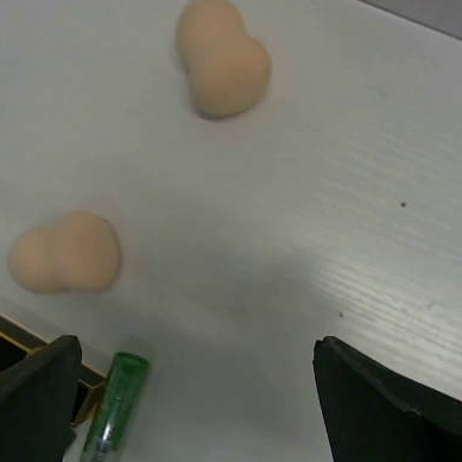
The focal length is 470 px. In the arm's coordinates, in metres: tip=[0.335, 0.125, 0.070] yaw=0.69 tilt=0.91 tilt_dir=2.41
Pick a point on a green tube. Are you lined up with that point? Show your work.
Green tube: pixel (99, 459)
Going straight down, the gripper lands at: (230, 330)
Error right in the picture ≈ -0.062 m
Error up in the picture ≈ -0.061 m
Picture right, in the arm's axes = (cos(yaw), sin(yaw)) = (cos(0.69), sin(0.69)) = (0.771, 0.637)
Picture up, in the arm's axes = (-sin(yaw), cos(yaw)) = (-0.637, 0.771)
Move = error right × picture right + error up × picture up = -0.062 × (0.771, 0.637) + (-0.061) × (-0.637, 0.771) = (-0.009, -0.087) m
Goal = tip + move = (0.335, 0.125) + (-0.009, -0.087) = (0.326, 0.038) m
Distance to move = √((-0.009)² + (-0.087)²) = 0.087 m
Lined up (within 0.02 m)? 0.087 ≥ 0.02, so no
